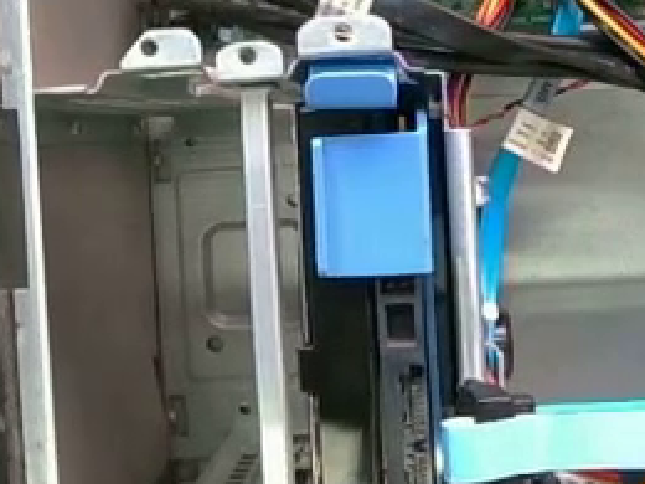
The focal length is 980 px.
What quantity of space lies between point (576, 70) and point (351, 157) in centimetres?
11.3

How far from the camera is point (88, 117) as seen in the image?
10.91 inches

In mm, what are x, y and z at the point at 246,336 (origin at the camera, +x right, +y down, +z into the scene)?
(-26, 32, 345)

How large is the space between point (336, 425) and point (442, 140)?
0.192ft

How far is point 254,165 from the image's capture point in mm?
186

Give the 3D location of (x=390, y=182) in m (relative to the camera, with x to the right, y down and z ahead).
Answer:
(0.013, -0.011, 0.181)

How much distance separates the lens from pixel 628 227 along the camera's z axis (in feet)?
1.091

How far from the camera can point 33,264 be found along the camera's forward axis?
0.586 feet

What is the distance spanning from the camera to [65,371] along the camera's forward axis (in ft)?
0.807

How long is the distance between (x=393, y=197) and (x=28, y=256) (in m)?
0.066

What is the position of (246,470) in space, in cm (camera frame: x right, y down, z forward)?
(-2.3, 7.0, 31.6)

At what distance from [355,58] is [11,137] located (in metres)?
0.063

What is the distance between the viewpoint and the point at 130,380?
0.300 m

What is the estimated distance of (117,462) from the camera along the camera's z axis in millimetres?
280

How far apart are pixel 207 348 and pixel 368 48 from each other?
0.190 meters

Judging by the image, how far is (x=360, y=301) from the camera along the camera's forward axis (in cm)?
18.8

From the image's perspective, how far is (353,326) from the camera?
0.620ft

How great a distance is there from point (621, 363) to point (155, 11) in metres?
0.197
